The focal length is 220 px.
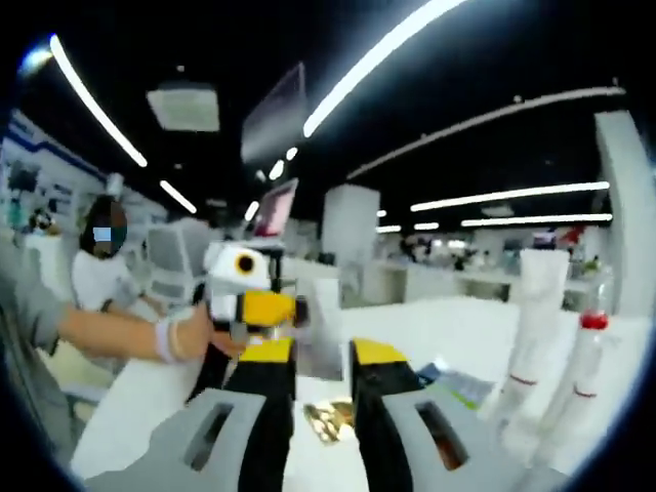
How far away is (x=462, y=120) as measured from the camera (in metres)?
2.068

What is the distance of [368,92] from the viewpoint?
7.080 feet

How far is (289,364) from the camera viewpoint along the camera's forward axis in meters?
0.083

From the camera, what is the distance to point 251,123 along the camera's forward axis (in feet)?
3.324

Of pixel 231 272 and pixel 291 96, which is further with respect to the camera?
pixel 291 96

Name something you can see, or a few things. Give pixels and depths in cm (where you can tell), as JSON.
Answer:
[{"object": "gold sachet", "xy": [330, 417], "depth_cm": 17.6}, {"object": "tube", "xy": [534, 308]}, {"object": "silvery packet", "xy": [320, 338]}]

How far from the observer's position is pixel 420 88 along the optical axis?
185.3 centimetres

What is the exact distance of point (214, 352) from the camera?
21.7 cm

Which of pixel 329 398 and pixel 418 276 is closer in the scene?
pixel 329 398

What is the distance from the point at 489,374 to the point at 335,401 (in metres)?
0.241

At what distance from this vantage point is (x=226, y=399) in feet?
0.180

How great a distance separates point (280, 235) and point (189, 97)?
2.401 metres

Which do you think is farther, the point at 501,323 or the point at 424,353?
the point at 501,323

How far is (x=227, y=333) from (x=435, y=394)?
237mm

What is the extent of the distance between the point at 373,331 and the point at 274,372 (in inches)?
17.14

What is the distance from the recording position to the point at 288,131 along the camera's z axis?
2.350ft

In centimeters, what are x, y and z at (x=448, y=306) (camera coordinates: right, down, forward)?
(46.2, 23.0, 70.3)

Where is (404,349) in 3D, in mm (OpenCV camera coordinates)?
(149, 195, 361)
